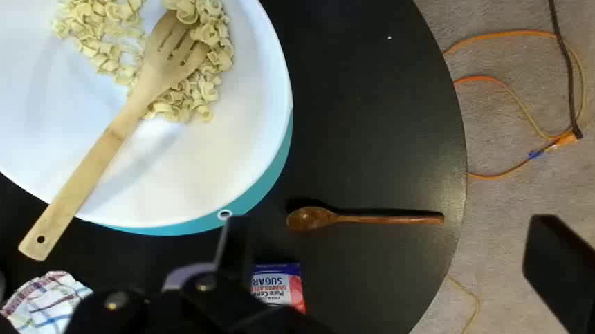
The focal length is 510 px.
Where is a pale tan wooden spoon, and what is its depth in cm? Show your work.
Position in the image: (176, 54)
Edge pixels: (31, 257), (188, 29)
Size in pixels = sqrt((188 - 31)^2 + (257 - 29)^2) = 277 px
Physical size: about 27.4 cm
Depth = focal length * physical size / size in pixels = 510 * 27.4 / 277 = 50.4 cm
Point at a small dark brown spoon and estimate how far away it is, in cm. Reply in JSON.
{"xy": [311, 218], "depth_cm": 70.6}
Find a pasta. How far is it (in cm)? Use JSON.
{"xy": [96, 19], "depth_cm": 52.7}
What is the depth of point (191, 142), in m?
0.565
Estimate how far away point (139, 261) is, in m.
0.740
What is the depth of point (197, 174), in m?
0.537
